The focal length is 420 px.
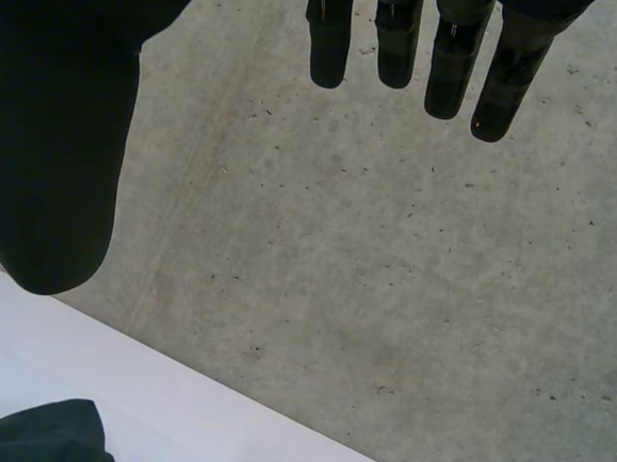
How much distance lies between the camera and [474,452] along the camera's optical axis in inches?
24.98

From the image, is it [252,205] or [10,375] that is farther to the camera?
[252,205]

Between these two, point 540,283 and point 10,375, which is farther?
point 540,283

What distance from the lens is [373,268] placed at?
642mm

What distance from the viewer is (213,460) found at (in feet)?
1.63

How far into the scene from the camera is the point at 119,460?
0.44 meters

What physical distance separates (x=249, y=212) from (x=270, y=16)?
305 mm

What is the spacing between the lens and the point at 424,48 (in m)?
0.62

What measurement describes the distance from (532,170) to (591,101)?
125mm

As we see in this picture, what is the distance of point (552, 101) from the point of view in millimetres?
594

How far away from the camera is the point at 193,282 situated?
0.68 metres

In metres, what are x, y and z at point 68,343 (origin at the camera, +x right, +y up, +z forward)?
(-0.344, -0.162, 0.602)

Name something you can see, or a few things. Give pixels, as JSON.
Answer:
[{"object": "shorts", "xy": [51, 448]}]

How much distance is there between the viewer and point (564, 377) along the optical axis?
612mm

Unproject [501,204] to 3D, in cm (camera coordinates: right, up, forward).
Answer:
(28.4, 3.8, 61.2)

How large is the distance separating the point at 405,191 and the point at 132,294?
471mm

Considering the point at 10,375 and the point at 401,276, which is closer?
the point at 10,375

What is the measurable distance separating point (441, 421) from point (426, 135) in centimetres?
43.6
